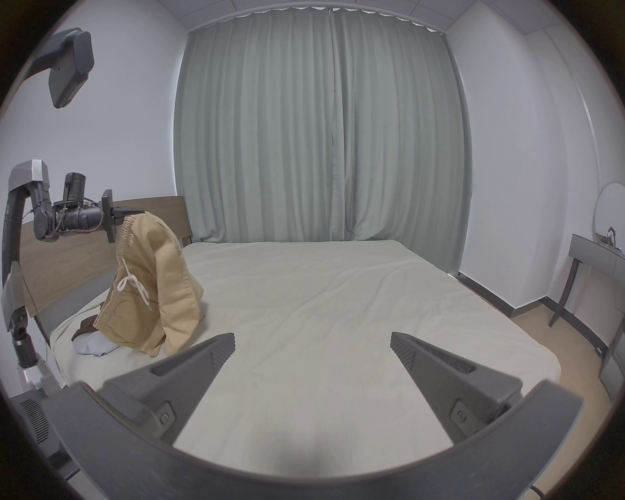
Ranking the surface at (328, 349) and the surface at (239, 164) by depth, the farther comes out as the surface at (239, 164).
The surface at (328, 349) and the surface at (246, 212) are 1329 millimetres apart.
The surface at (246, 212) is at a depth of 1413 millimetres.
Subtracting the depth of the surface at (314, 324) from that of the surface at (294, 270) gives 404 millimetres.
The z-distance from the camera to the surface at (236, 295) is 655 millimetres.
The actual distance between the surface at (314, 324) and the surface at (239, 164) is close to 1417 millimetres.
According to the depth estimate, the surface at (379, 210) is 1365 millimetres from the camera.
